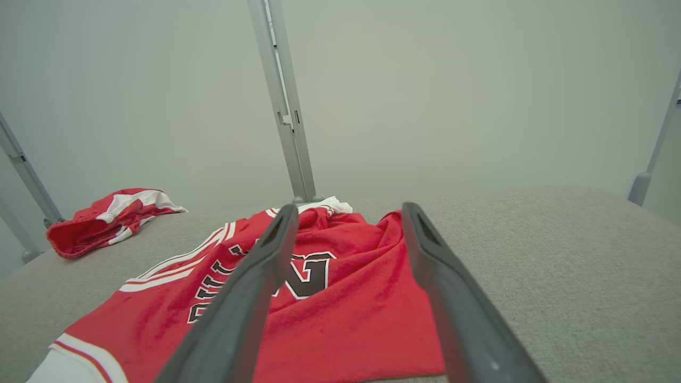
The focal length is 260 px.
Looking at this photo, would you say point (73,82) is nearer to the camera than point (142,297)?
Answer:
no
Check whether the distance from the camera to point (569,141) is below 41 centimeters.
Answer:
no
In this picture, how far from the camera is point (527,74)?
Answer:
approximately 62.1 centimeters
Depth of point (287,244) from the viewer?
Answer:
approximately 9.3 centimeters
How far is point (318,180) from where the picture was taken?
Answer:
approximately 80.3 centimeters
